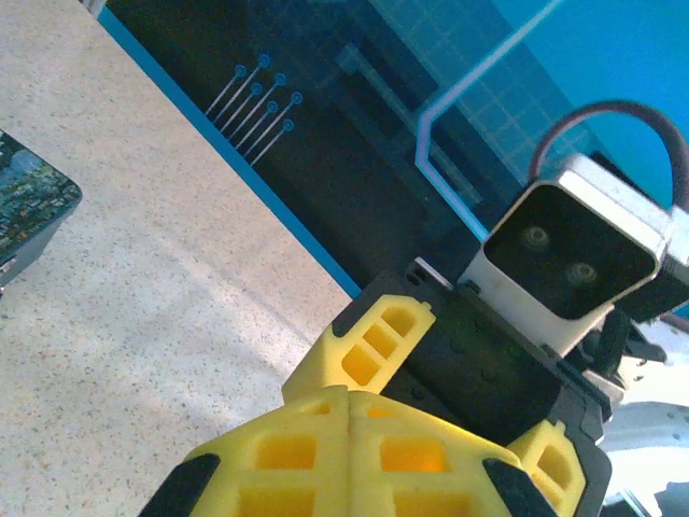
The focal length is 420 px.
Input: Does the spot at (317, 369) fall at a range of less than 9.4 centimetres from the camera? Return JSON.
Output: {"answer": false}
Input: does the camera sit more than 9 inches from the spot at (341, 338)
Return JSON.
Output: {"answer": false}
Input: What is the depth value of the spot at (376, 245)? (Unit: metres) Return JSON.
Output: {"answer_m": 0.691}
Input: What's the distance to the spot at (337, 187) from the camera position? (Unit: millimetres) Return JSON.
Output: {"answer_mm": 674}
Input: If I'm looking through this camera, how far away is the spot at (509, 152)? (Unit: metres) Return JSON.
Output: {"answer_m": 0.589}
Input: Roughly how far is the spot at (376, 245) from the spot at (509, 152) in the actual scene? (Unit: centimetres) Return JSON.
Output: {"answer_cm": 24.4}
